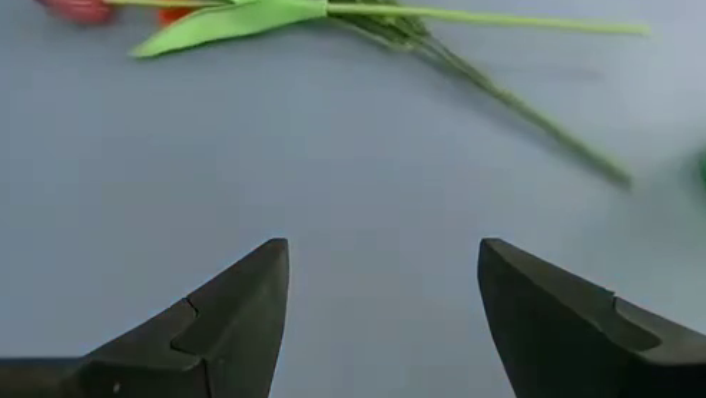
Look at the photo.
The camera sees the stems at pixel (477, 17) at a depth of 260 mm.
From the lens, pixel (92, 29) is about 248 mm away.
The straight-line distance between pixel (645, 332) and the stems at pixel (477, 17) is 232 mm.
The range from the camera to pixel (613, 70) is 258 mm.
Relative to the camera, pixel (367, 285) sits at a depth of 202 mm.
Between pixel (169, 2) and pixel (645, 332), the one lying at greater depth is pixel (169, 2).
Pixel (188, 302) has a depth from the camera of 73 mm.
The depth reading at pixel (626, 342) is 62 mm.
